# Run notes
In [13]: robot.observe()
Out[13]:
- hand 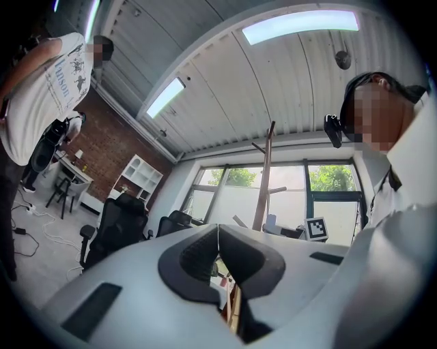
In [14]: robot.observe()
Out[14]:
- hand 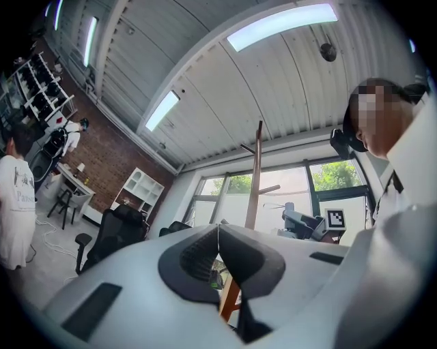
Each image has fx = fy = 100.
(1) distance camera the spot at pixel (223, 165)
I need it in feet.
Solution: 8.0 ft from the camera.
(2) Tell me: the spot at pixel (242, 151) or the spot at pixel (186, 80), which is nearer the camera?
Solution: The spot at pixel (186, 80) is closer to the camera.
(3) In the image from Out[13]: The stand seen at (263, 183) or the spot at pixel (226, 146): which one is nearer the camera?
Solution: It's the stand seen at (263, 183).
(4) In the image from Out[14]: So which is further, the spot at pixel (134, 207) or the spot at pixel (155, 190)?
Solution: The spot at pixel (155, 190) sits farther back.
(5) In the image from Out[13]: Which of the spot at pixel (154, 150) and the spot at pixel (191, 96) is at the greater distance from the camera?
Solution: My answer is the spot at pixel (154, 150).
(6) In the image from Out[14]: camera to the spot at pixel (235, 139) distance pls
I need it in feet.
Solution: It's 6.9 ft away.
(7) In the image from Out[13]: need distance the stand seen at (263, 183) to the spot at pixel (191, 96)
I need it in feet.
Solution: It comes to 6.8 ft.
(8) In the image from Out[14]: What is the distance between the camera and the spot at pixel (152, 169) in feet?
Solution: Maybe 9.7 ft.
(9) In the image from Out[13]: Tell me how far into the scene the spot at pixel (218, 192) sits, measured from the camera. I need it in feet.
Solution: Maybe 7.4 ft.
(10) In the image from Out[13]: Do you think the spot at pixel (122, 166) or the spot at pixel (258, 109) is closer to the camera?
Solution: The spot at pixel (258, 109) is nearer the lens.
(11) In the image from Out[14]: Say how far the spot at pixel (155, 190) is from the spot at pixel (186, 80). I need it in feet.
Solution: I get 9.4 ft.
